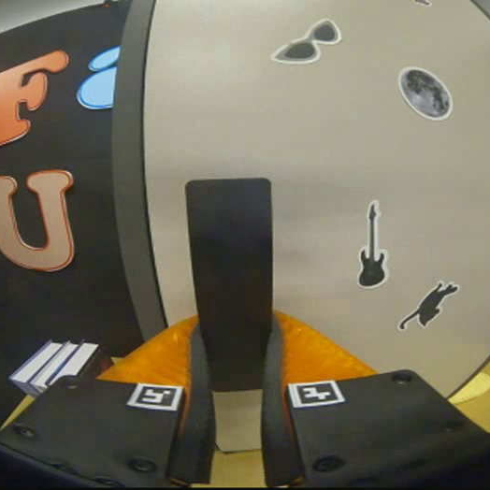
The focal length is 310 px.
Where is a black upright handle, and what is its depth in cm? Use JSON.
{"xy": [230, 257], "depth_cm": 11.1}
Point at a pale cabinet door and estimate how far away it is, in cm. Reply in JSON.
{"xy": [305, 146], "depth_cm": 15.1}
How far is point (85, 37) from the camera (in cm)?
64.3
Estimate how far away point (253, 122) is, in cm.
14.6
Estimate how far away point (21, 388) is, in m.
0.316
